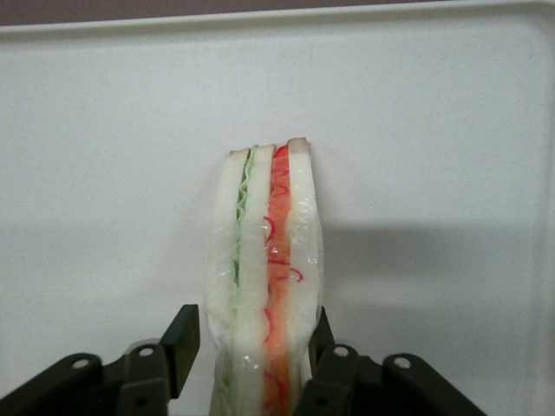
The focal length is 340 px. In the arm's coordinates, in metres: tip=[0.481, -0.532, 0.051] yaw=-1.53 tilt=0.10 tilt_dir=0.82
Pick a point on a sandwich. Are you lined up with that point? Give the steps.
Sandwich: pixel (264, 276)
Where the gripper would land: (254, 320)
Gap right in the image ≈ 0.007 m
Gap up in the image ≈ 0.028 m
Image right, in the arm's axes = (cos(yaw), sin(yaw)) = (cos(-1.53), sin(-1.53)) = (0.041, -0.999)
Image up, in the arm's axes = (-sin(yaw), cos(yaw)) = (0.999, 0.041)
Move = gap right * image right + gap up * image up = 0.007 * (0.041, -0.999) + 0.028 * (0.999, 0.041) = (0.028, -0.006) m
New position = tip + move = (0.481, -0.532) + (0.028, -0.006) = (0.509, -0.538) m
Distance to move = sqrt(0.028^2 + (-0.006)^2) = 0.029 m
Lined up (within 0.02 m)? 0.029 >= 0.02, so no
